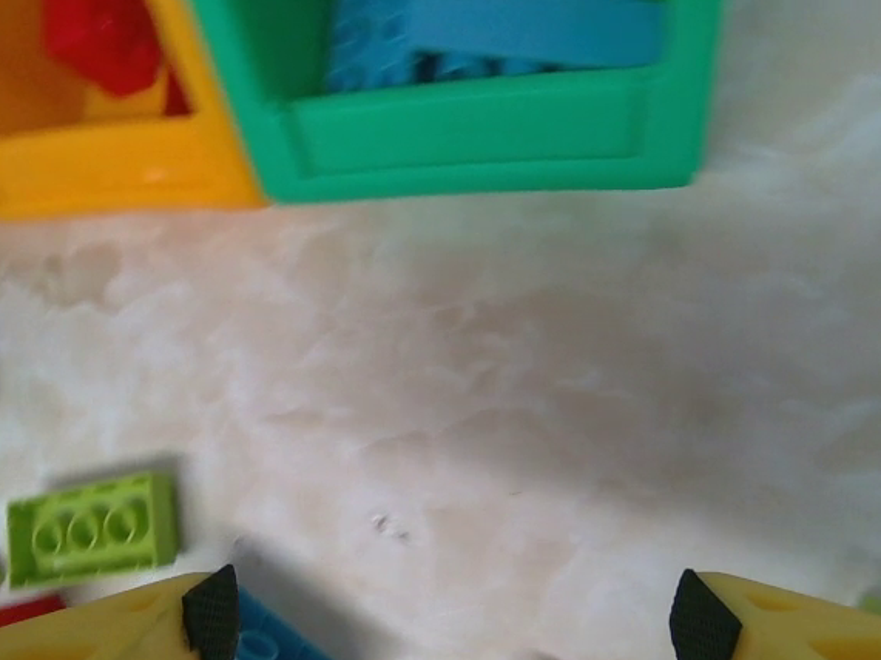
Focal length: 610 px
the green lego @ (111, 526) measured width = 31 mm
depth to the green lego @ (111, 526) = 206 mm
straight-line distance the red lego @ (104, 37) to the green container @ (583, 128) = 181 mm
